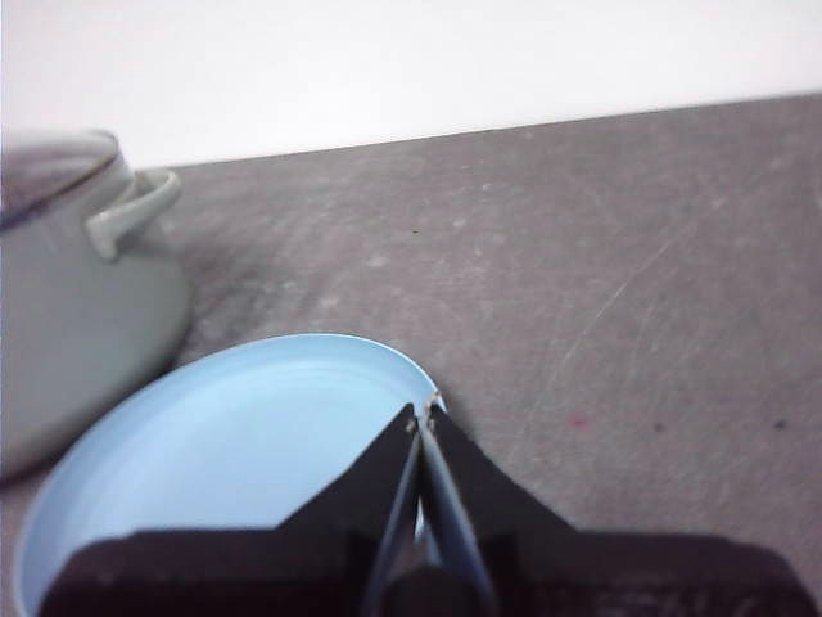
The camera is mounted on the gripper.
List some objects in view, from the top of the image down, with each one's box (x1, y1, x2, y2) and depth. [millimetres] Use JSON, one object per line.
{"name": "gray pot", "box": [0, 131, 190, 478], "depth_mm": 320}
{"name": "light blue plate", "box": [14, 334, 437, 617], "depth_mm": 322}

